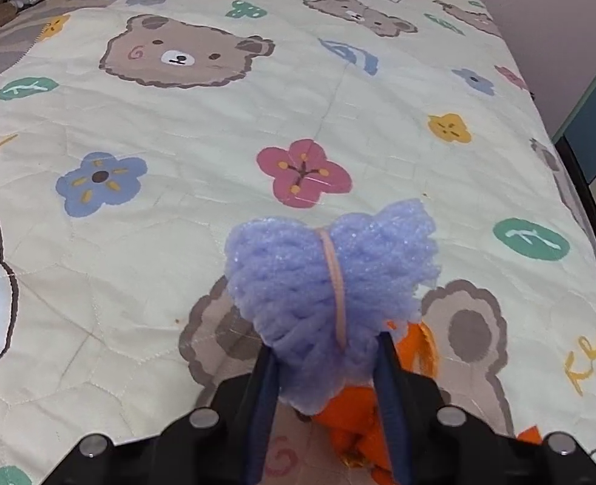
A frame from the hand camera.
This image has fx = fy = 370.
Q: Q: distance between the spot at x=382, y=476 and the spot at x=541, y=458? [centimeters] Leave out the unit.
A: 15.1
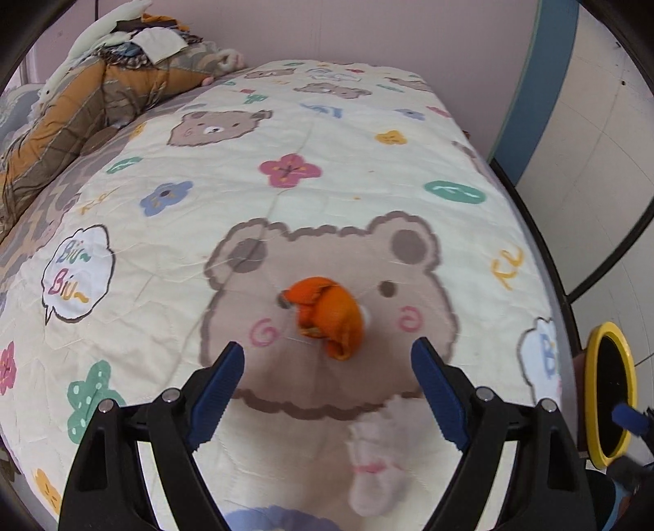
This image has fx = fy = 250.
Q: Q: distance between the spot at x=155, y=97 and the spot at x=368, y=282? [centimeters] Leave out the unit.
A: 117.2
